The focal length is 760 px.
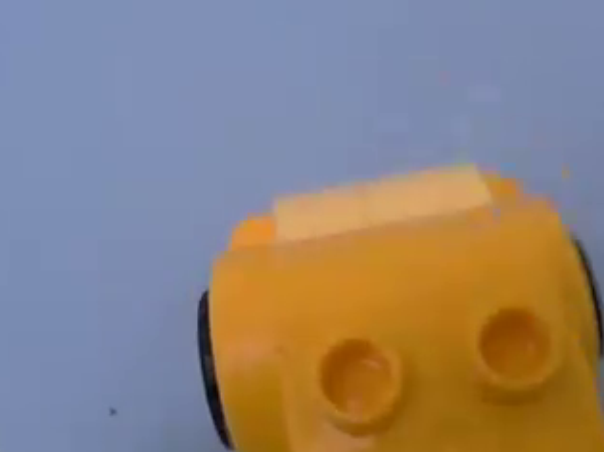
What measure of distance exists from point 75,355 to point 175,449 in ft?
0.09

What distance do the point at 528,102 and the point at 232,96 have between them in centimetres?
6.3

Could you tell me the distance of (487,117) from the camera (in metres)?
0.15

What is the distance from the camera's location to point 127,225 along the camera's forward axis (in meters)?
0.15

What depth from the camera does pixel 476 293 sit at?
0.08 meters

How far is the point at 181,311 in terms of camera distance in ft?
0.48

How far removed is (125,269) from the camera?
150 millimetres

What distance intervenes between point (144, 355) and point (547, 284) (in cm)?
8.5

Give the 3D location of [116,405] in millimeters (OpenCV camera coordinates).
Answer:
(-33, 32, 140)

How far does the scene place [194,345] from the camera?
14.2cm

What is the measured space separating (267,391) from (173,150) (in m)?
0.09

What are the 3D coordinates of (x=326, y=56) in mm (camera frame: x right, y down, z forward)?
(6, -37, 165)

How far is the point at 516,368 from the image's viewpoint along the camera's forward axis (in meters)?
0.08

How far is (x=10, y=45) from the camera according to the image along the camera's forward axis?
175 mm

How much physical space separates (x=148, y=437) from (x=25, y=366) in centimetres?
2.7

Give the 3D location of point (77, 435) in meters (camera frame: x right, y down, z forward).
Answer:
(-0.040, 0.037, 0.138)

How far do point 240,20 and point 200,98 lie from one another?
0.87 inches

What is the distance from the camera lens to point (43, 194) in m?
0.16
